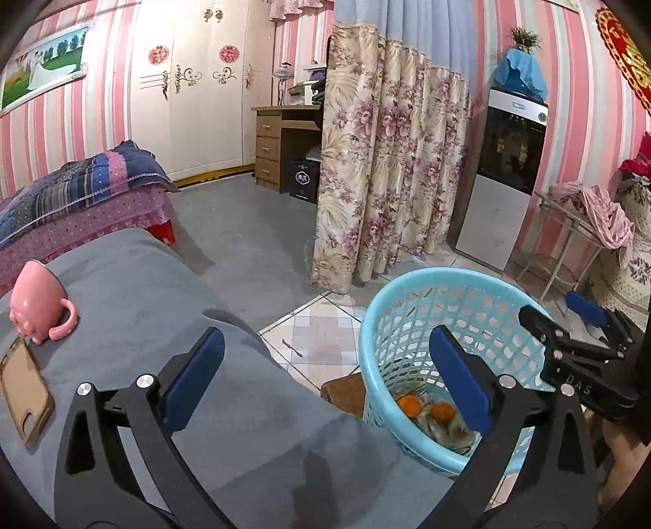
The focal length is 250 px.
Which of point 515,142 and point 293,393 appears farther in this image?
point 515,142

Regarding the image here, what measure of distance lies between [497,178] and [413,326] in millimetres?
1243

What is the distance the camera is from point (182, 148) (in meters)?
2.019

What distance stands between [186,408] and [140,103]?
8.493ft

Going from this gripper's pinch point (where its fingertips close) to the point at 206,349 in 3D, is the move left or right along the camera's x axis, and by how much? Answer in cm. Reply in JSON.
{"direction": "left", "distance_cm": 5.0}

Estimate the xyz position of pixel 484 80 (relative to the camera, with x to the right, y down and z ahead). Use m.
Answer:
(1.036, -1.160, 1.072)

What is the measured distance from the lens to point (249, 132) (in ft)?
8.076

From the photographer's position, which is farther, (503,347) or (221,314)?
(503,347)

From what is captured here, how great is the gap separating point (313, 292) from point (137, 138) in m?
2.158

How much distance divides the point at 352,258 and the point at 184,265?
631 mm

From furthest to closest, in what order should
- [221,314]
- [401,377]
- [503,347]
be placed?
[401,377], [503,347], [221,314]

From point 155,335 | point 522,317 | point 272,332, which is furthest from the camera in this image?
point 272,332

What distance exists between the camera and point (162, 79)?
149.3cm

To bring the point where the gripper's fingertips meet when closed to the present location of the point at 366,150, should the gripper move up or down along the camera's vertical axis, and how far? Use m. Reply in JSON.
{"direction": "up", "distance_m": 0.344}

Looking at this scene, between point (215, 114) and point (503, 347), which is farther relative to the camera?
point (215, 114)

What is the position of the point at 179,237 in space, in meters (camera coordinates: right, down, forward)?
(-0.886, -0.131, 1.342)

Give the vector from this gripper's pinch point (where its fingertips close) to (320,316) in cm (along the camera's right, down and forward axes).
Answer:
(-1.7, 18.0, 79.0)

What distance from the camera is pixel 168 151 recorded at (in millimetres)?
1920

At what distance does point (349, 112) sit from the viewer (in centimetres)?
61.6

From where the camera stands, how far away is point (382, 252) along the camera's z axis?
101.5 centimetres

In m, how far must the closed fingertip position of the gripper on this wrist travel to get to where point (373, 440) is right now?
0.095

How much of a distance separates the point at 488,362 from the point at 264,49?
3188 millimetres

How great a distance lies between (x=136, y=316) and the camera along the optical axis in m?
0.194

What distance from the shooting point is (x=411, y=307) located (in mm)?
299

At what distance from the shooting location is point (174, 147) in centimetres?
195.2

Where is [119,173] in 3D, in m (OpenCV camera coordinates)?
(-0.874, -0.366, 0.756)

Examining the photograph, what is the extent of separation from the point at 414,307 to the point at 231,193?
6.766ft
